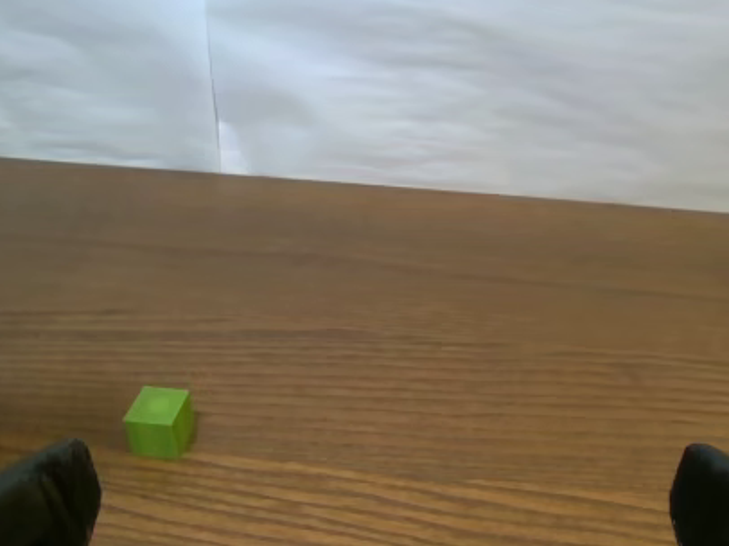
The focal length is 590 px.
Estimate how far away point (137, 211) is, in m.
0.567
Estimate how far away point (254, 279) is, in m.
0.471
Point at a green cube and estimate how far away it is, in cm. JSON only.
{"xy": [158, 419], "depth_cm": 30.2}
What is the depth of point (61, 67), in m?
0.604
